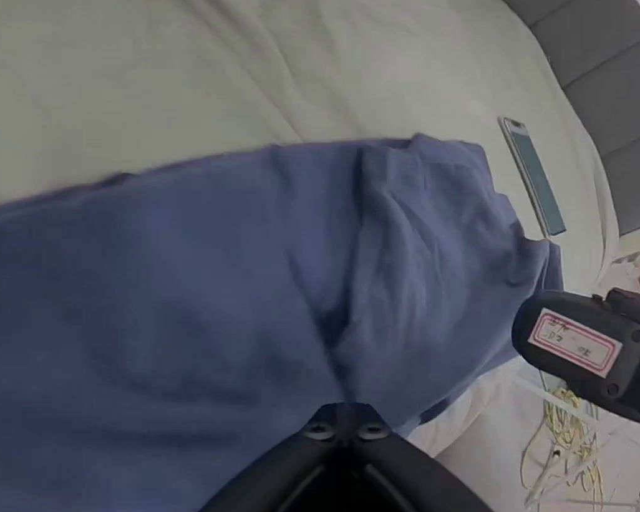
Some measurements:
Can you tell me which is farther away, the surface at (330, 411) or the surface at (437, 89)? the surface at (437, 89)
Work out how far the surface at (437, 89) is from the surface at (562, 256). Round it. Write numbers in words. twenty-seven centimetres
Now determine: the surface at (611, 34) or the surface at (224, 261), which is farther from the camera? the surface at (611, 34)
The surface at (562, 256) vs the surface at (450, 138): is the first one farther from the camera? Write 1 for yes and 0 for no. 1
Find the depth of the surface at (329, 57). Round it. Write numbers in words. twenty-three centimetres
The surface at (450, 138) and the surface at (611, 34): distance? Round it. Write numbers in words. fifty-seven centimetres
